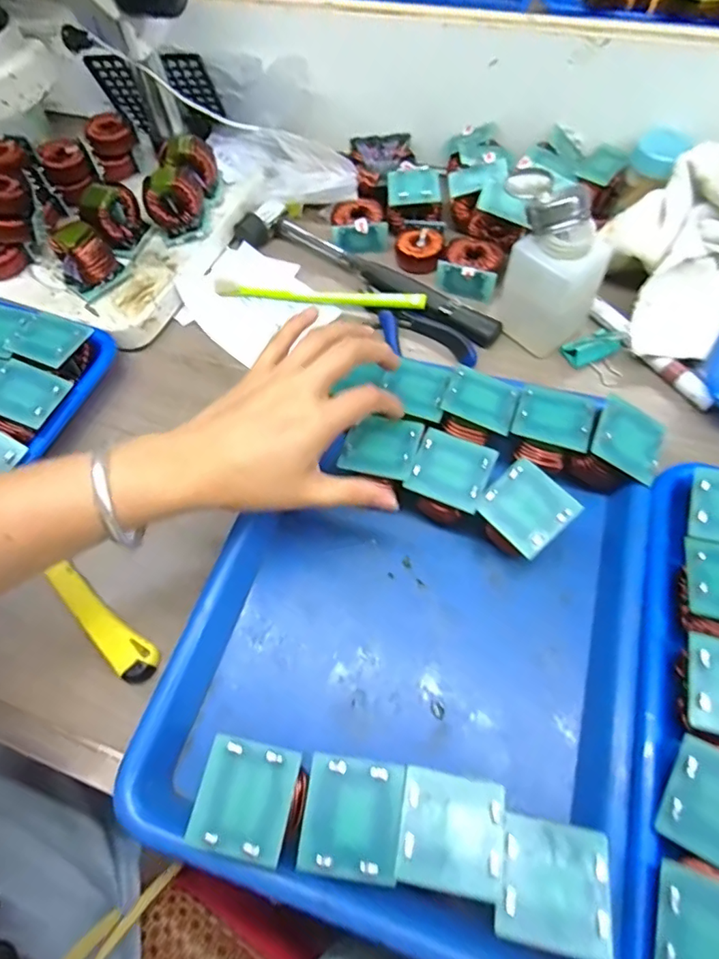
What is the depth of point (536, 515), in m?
0.310
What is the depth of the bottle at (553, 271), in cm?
39.3
